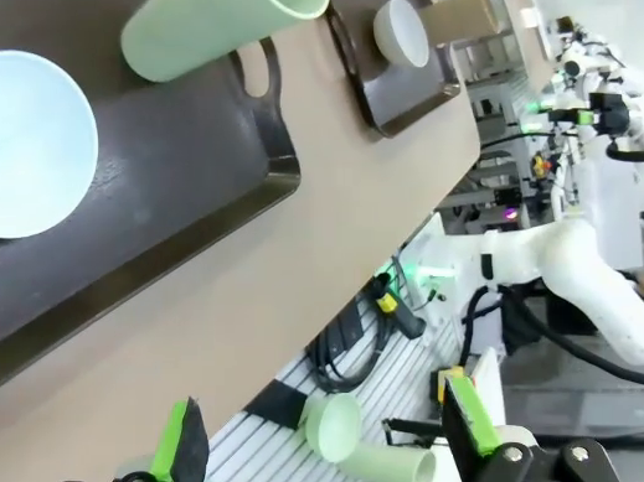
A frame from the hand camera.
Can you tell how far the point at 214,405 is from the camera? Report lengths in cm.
40.6

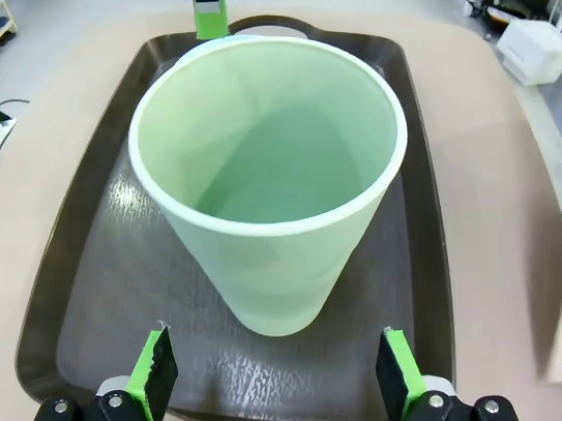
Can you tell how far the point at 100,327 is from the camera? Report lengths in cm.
23.3

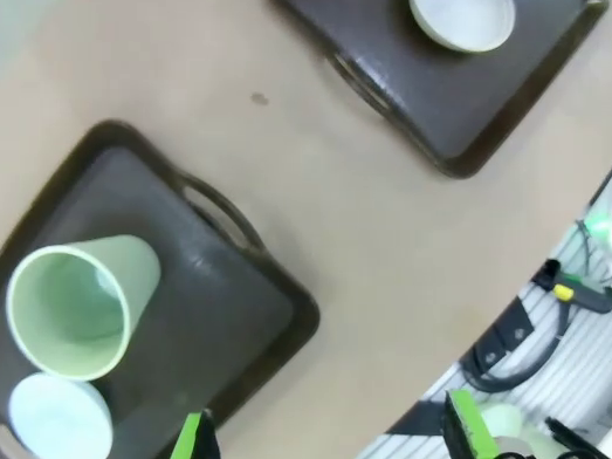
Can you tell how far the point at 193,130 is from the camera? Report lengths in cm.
38.7

